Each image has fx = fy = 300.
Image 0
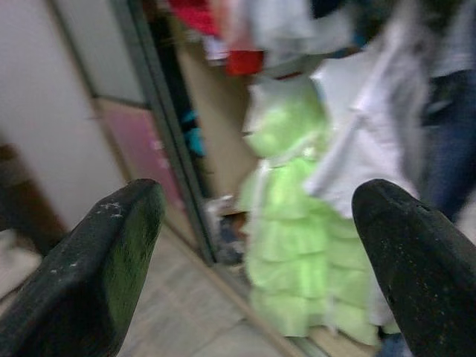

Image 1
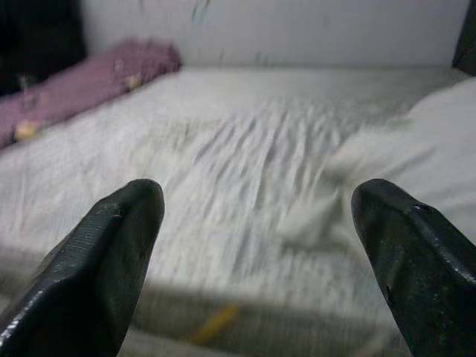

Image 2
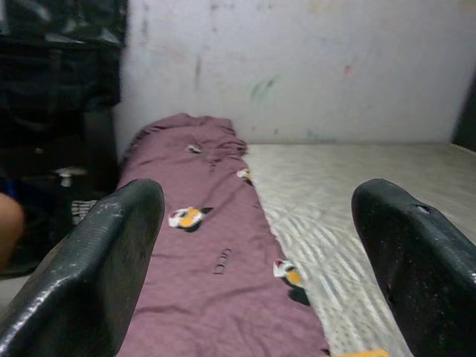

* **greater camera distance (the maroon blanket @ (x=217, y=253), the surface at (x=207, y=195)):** the surface at (x=207, y=195)
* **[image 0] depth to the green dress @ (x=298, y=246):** 73.3 cm
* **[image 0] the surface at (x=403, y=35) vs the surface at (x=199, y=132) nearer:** the surface at (x=403, y=35)
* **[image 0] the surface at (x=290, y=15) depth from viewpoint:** 46.2 cm
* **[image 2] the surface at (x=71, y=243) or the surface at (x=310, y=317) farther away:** the surface at (x=310, y=317)
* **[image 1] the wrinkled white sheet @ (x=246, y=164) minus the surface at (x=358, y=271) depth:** 24.4 cm
